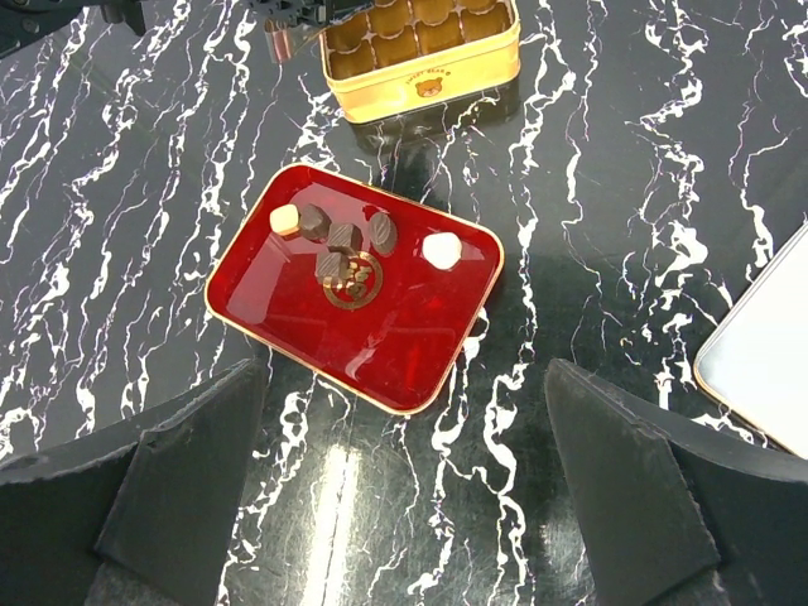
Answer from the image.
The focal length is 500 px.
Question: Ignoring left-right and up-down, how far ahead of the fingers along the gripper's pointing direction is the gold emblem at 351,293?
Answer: Roughly 8.3 in.

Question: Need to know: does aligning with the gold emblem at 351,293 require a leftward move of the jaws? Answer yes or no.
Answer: yes

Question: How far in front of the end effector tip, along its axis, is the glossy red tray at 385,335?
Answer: 6.7 in forward.

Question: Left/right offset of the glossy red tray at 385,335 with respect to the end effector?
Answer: Just about 0.7 in left.

